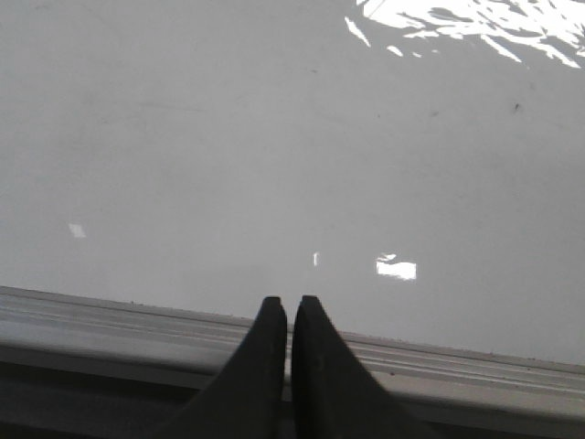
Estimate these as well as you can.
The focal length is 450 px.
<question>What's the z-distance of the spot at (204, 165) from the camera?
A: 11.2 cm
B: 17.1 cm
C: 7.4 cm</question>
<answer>B: 17.1 cm</answer>
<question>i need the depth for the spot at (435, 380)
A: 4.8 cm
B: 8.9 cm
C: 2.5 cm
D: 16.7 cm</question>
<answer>D: 16.7 cm</answer>
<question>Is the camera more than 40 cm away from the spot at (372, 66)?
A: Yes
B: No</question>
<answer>B: No</answer>
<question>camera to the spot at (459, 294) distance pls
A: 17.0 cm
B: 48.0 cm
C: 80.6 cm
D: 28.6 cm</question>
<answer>A: 17.0 cm</answer>
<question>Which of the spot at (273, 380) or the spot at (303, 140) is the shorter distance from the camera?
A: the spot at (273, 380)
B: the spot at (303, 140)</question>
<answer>A: the spot at (273, 380)</answer>
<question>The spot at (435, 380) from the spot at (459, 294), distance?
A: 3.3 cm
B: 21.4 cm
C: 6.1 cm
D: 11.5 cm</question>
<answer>A: 3.3 cm</answer>
